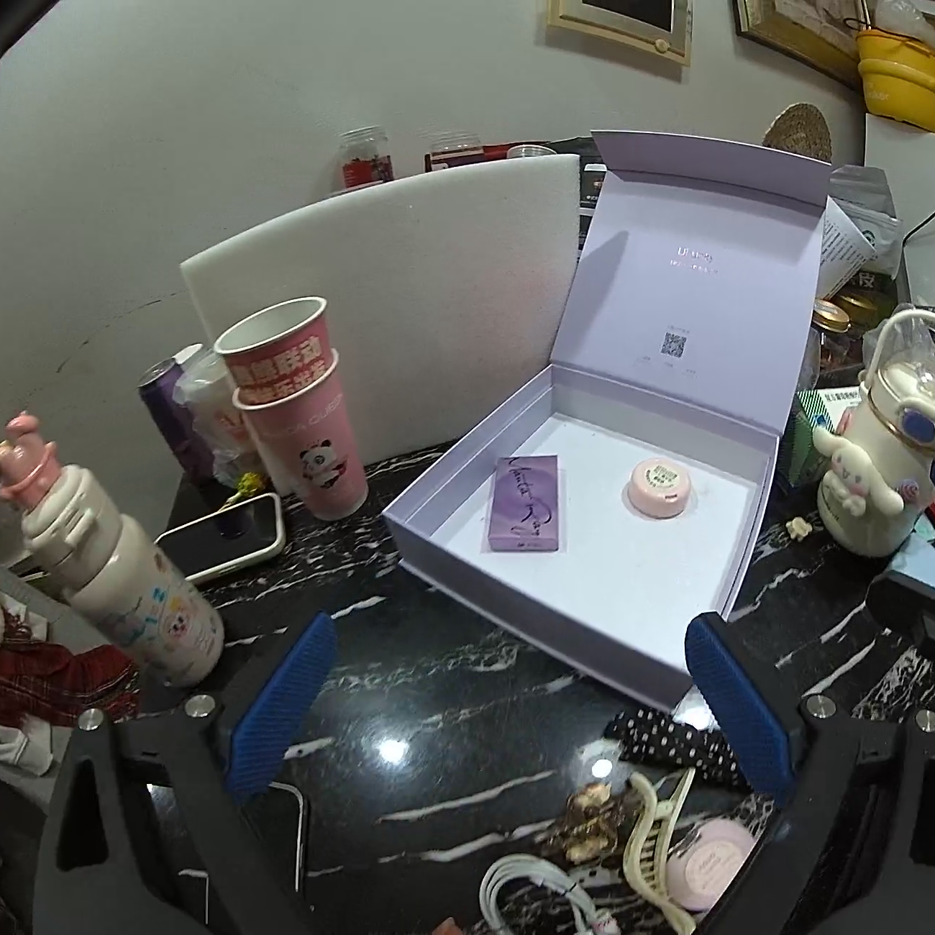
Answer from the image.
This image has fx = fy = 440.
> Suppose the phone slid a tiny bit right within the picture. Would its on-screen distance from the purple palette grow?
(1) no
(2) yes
1
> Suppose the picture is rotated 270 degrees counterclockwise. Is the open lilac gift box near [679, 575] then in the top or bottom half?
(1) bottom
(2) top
1
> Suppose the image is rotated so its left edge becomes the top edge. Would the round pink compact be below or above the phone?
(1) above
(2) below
2
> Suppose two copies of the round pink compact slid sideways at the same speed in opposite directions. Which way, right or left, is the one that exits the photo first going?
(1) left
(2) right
2
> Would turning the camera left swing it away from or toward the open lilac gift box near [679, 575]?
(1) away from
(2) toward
1
